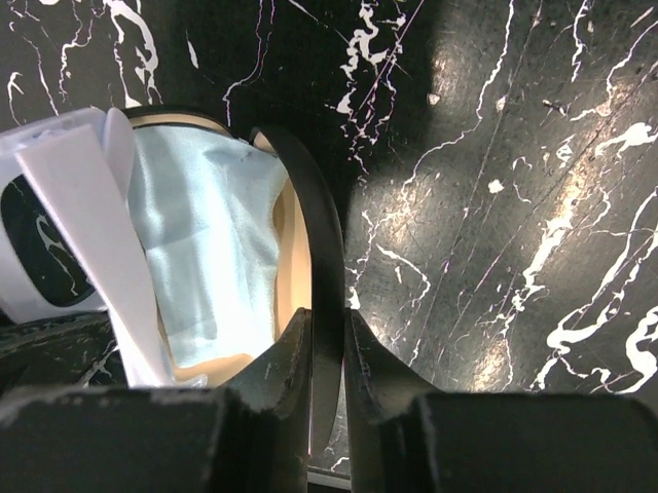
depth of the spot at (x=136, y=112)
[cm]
13.4
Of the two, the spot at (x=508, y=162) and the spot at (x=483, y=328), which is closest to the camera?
spot at (x=508, y=162)
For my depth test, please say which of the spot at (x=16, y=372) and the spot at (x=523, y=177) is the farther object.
spot at (x=523, y=177)
